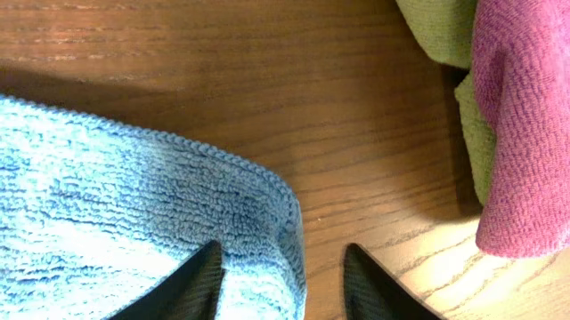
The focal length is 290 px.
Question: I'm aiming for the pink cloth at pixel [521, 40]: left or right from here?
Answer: The pink cloth at pixel [521, 40] lies to the gripper's right.

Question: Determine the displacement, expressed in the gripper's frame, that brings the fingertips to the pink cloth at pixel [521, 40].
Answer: In the end effector's own frame, reaching the pink cloth at pixel [521, 40] takes a move of 9.1 cm right, 6.7 cm up and 4.7 cm forward.

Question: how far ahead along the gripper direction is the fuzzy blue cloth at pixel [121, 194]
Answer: Along where the gripper points, the separation between its tips and the fuzzy blue cloth at pixel [121, 194] is 1.7 cm.

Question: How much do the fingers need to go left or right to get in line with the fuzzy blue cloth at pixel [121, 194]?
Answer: To line the gripper up with the fuzzy blue cloth at pixel [121, 194], it needs to move 5.8 cm left.

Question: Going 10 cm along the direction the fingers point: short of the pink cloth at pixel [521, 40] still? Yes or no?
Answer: no

